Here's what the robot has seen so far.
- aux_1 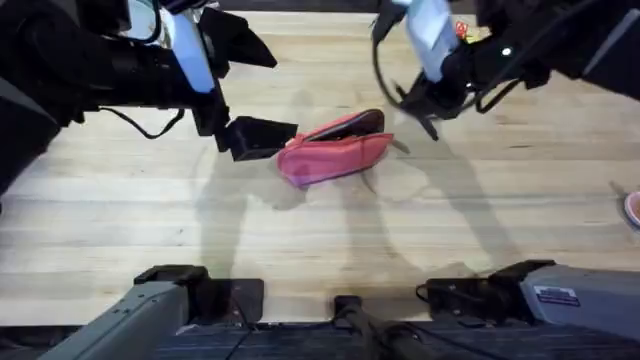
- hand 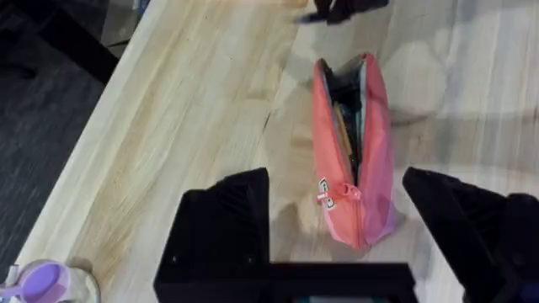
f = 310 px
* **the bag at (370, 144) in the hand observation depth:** 33.1 cm
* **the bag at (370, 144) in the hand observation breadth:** 8.6 cm
